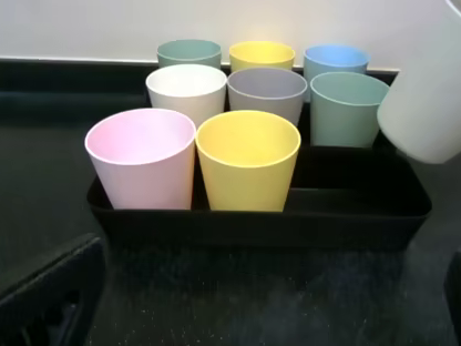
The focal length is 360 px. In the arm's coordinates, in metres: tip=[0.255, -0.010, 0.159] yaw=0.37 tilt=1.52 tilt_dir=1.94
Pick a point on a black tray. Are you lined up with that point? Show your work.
Black tray: pixel (365, 189)
Spot straight below the gripper: below the image
Offset right in the image ≈ 0.093 m
Offset up in the image ≈ 0.215 m
Image right, in the arm's axes = (cos(yaw), sin(yaw)) = (cos(0.37), sin(0.37)) = (0.932, 0.362)
Image up, in the arm's axes = (-sin(yaw), cos(yaw)) = (-0.362, 0.932)
Move = offset right * image right + offset up * image up = 0.093 * (0.932, 0.362) + 0.215 * (-0.362, 0.932) = (0.009, 0.234) m
Target = tip + move = (0.255, -0.010) + (0.009, 0.234) = (0.264, 0.224) m
Distance to move = sqrt(0.009^2 + 0.234^2) = 0.234 m
Lined up (within 0.02 m)? 0.234 >= 0.02, so no
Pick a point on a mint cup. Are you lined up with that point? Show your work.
Mint cup: pixel (347, 92)
Spot straight below the gripper: below the image
Offset right in the image ≈ 0.075 m
Offset up in the image ≈ 0.285 m
Image right, in the arm's axes = (cos(yaw), sin(yaw)) = (cos(0.37), sin(0.37)) = (0.932, 0.362)
Image up, in the arm's axes = (-sin(yaw), cos(yaw)) = (-0.362, 0.932)
Move = offset right * image right + offset up * image up = 0.075 * (0.932, 0.362) + 0.285 * (-0.362, 0.932) = (-0.033, 0.293) m
Target = tip + move = (0.255, -0.010) + (-0.033, 0.293) = (0.222, 0.283) m
Distance to move = sqrt((-0.033)^2 + 0.293^2) = 0.295 m
Lined up (within 0.02 m)? 0.295 >= 0.02, so no
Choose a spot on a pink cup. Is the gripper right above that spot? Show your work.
Pink cup: pixel (140, 141)
Spot straight below the gripper: below the image
Offset right in the image ≈ -0.103 m
Offset up in the image ≈ 0.183 m
Image right, in the arm's axes = (cos(yaw), sin(yaw)) = (cos(0.37), sin(0.37)) = (0.932, 0.362)
Image up, in the arm's axes = (-sin(yaw), cos(yaw)) = (-0.362, 0.932)
Move = offset right * image right + offset up * image up = -0.103 * (0.932, 0.362) + 0.183 * (-0.362, 0.932) = (-0.162, 0.133) m
Target = tip + move = (0.255, -0.010) + (-0.162, 0.133) = (0.093, 0.123) m
Distance to move = sqrt((-0.162)^2 + 0.133^2) = 0.210 m
Lined up (within 0.02 m)? 0.210 >= 0.02, so no
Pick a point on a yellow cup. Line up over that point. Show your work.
Yellow cup: pixel (248, 140)
Spot straight below the gripper: below the image
Offset right in the image ≈ -0.016 m
Offset up in the image ≈ 0.193 m
Image right, in the arm's axes = (cos(yaw), sin(yaw)) = (cos(0.37), sin(0.37)) = (0.932, 0.362)
Image up, in the arm's axes = (-sin(yaw), cos(yaw)) = (-0.362, 0.932)
Move = offset right * image right + offset up * image up = -0.016 * (0.932, 0.362) + 0.193 * (-0.362, 0.932) = (-0.085, 0.174) m
Target = tip + move = (0.255, -0.010) + (-0.085, 0.174) = (0.170, 0.164) m
Distance to move = sqrt((-0.085)^2 + 0.174^2) = 0.194 m
Already lined up (within 0.02 m)? 0.194 >= 0.02, so no
